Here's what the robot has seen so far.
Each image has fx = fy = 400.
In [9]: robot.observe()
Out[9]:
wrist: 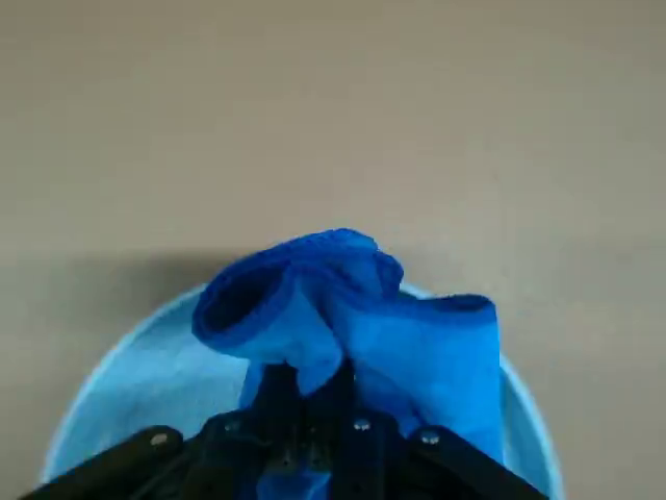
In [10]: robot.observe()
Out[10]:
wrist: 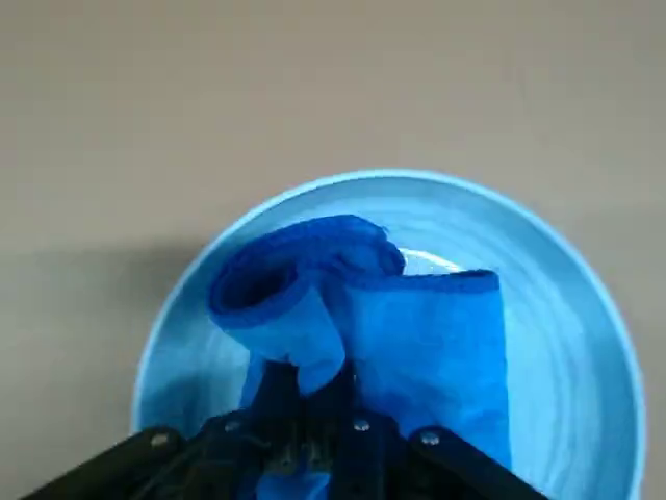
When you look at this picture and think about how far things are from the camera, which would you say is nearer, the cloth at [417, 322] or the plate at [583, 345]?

the cloth

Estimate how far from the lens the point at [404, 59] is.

about 18 centimeters

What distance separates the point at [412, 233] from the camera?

about 17 centimeters

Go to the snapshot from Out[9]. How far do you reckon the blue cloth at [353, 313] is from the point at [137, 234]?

about 12 centimeters

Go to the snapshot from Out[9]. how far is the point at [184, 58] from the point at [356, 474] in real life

about 19 centimeters

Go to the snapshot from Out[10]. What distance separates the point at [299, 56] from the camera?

about 18 centimeters

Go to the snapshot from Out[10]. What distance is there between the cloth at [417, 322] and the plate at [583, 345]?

about 9 centimeters

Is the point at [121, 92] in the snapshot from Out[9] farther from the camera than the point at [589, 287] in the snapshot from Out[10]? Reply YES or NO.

YES

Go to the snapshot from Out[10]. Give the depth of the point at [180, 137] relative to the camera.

about 18 centimeters

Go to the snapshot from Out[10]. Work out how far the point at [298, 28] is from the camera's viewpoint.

about 18 centimeters

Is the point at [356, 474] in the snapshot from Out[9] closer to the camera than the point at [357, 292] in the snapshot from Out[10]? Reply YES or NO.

YES

